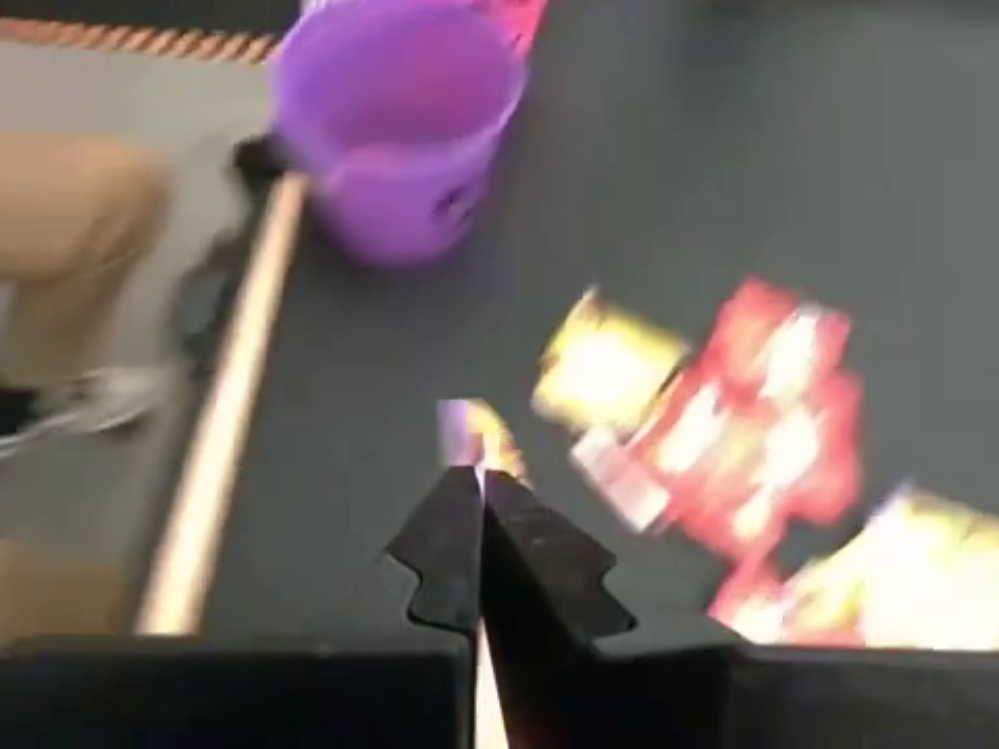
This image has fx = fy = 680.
> I'm wondering whether the red packet located at [779, 336] is less wide than 3 cm.
A. Yes
B. No
B
> What's the camera depth reading for the purple bucket located at [400, 75]?
A. 21.7 cm
B. 10.2 cm
C. 98.5 cm
D. 46.2 cm
D
